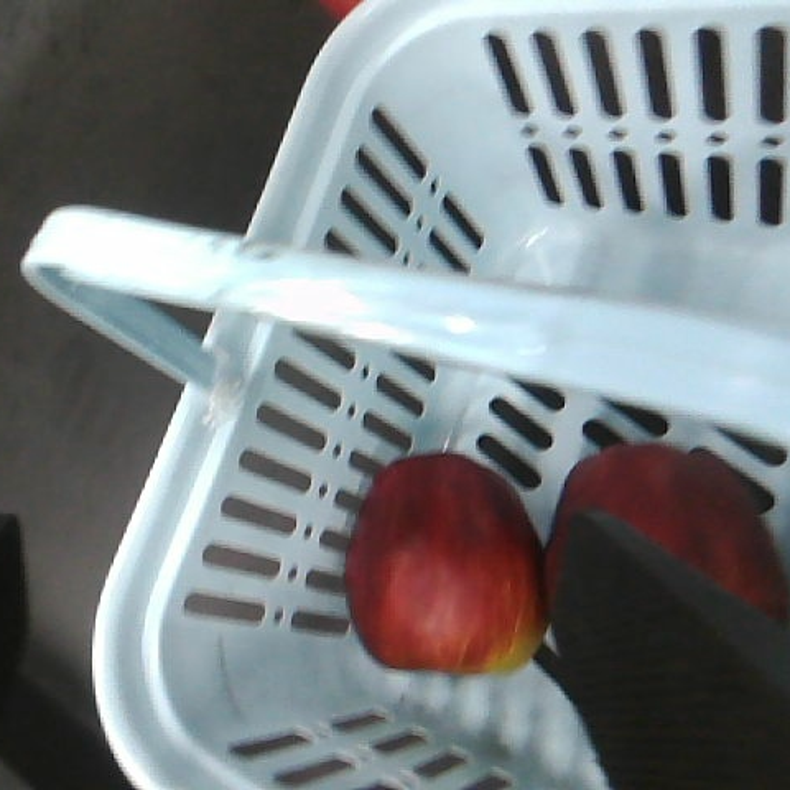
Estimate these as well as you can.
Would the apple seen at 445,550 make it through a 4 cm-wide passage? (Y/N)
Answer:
N.
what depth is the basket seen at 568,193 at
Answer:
33.8 cm.
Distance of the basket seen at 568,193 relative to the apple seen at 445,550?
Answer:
15.9 cm.
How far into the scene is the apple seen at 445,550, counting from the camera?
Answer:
28.1 cm.
